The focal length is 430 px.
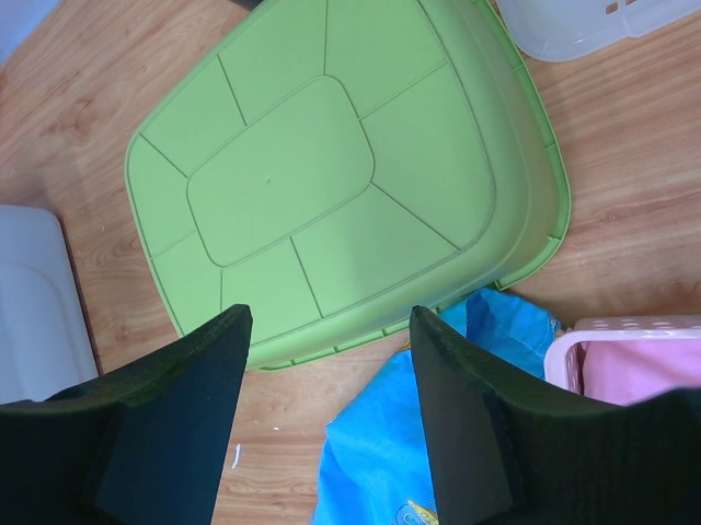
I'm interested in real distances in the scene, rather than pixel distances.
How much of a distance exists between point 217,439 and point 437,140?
0.199 metres

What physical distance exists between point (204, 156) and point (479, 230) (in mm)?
221

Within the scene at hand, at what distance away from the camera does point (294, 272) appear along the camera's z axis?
0.304 m

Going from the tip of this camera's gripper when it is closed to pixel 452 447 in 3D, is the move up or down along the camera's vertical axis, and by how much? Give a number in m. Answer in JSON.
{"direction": "down", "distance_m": 0.021}

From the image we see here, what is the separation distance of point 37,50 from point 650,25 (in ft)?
2.287

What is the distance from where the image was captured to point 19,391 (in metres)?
0.491

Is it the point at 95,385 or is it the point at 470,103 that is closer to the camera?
the point at 95,385

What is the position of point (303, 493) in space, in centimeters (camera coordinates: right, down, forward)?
(-4.3, 23.3, 42.1)

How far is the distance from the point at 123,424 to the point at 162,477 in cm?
2.1

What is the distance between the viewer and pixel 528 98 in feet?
0.916

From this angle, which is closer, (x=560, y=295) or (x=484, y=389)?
(x=484, y=389)

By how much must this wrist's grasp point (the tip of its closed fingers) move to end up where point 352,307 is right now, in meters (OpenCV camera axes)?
(0.010, 0.012, 0.136)

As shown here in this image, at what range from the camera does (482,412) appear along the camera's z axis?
0.072 meters

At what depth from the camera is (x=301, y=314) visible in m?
0.304

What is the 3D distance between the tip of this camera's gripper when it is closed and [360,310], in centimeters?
13.6

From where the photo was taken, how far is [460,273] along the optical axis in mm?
254

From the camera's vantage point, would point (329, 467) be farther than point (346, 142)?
Yes

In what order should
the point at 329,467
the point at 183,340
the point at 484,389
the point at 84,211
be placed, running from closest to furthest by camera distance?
the point at 484,389 → the point at 183,340 → the point at 329,467 → the point at 84,211

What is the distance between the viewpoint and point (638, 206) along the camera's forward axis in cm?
27.0

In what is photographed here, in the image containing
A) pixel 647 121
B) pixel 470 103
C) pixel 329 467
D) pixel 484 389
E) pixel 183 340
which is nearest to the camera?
pixel 484 389

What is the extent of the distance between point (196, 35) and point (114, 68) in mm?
138

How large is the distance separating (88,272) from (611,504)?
640 mm

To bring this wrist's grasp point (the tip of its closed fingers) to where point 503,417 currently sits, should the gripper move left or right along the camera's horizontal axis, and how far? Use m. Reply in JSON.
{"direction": "right", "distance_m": 0.030}

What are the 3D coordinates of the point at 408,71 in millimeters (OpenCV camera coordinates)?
(36, -112, 252)

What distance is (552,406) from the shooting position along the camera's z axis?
0.064 m

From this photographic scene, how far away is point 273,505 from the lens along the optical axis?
44.2 cm

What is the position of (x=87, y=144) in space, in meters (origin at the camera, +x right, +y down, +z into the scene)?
(-0.333, -0.148, 0.540)
